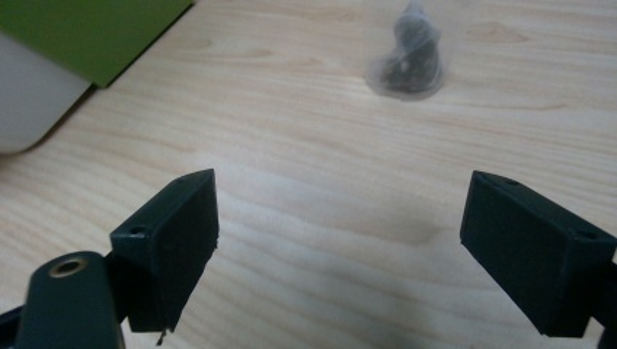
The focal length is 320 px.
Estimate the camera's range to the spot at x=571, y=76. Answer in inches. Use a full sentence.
The picture puts the spot at x=571, y=76 at a depth of 7.4 in.
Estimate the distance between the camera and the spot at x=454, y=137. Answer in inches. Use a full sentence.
The distance from the camera to the spot at x=454, y=137 comes out to 6.6 in.
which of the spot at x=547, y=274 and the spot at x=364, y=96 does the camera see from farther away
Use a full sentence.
Between the spot at x=547, y=274 and the spot at x=364, y=96, the more distant from the lens is the spot at x=364, y=96.
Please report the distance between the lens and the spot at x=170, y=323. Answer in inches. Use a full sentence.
From the viewpoint of this photo, the spot at x=170, y=323 is 2.7 in away.
